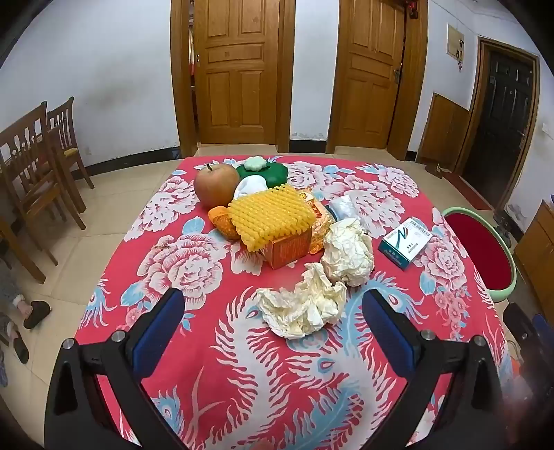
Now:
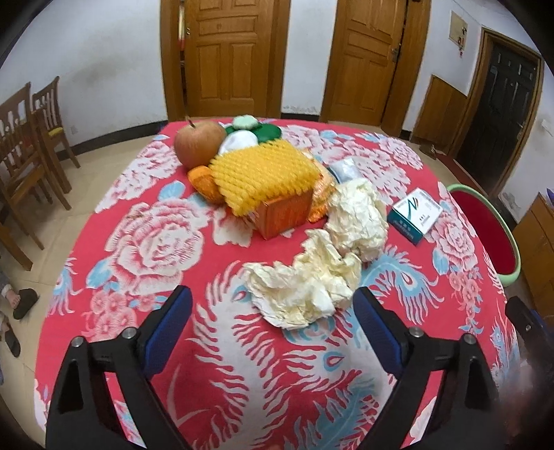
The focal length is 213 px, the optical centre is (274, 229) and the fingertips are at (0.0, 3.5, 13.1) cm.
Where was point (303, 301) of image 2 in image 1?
[301, 317]
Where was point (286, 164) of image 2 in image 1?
[289, 209]
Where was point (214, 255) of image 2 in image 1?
[232, 281]
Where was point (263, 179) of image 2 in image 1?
[270, 222]
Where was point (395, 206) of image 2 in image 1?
[385, 237]
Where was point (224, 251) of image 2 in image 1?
[240, 278]
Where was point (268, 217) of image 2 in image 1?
[275, 252]
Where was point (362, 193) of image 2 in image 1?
[351, 231]
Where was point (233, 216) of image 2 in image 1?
[247, 251]
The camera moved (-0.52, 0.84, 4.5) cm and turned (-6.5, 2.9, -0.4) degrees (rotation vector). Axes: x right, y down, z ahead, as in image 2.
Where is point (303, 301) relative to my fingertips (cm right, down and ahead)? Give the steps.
In image 1: (301, 317)
Lens distortion: small
With the camera's turn undone = (301, 317) rotated by (6.5, -2.9, 0.4) degrees = (289, 290)
Shift in x = 289 − 303 = -14 px
Pixels from centre = 289 − 274 = 15 px
Depth = (focal length × move right − pixels from centre × move ahead) / shift = (213 × (-0.52) − 15 × 4.5) / (-14) = (-110.76 − 67.5) / (-14) = -178.26 / (-14) = 12.7 cm
Right of the camera ≈ 1.8 cm
Down from the camera ≈ 4.5 cm
From the fingertips = (right, down, depth) − fingertips = (1.8, 4.5, 12.7) − (0.0, 3.5, 13.1) = (1.8, 1.0, -0.4) cm
Would the fingertips close on that exact spot? yes
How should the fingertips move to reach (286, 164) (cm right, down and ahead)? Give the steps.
In image 1: (289, 209)
Lens distortion: too large to triangulate
Depth by eye ≈ 17.0 cm
Right of the camera = (x − centre x) × depth / focal length = (286 − 274) × 17.0 / 213 = 1.0 cm
Down from the camera = (y − centre y) × depth / focal length = (164 − 229) × 17.0 / 213 = -5.2 cm
From the fingertips = (right, down, depth) − fingertips = (1.0, -5.2, 17.0) − (0.0, 3.5, 13.1) = (1.0, -8.7, 3.9) cm
Would the fingertips close on that exact spot? no
